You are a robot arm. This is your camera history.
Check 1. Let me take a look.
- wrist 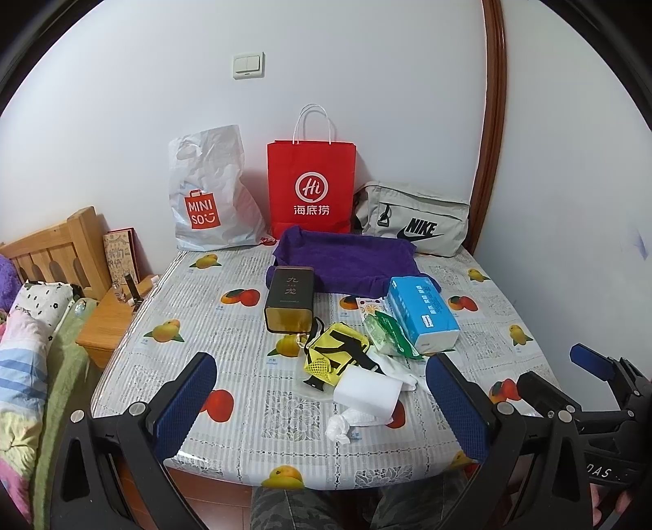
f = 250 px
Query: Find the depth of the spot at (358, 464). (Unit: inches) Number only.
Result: 10.0
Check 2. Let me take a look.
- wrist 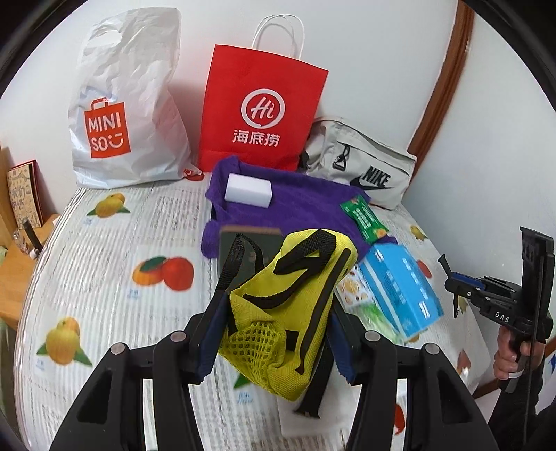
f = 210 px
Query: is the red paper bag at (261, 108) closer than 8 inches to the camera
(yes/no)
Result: No
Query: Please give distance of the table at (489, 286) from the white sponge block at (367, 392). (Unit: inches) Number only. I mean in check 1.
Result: 20.6
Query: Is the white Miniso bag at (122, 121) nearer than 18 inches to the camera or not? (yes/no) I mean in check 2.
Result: Yes
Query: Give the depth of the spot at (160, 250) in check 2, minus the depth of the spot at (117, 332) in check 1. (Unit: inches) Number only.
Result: -12.5
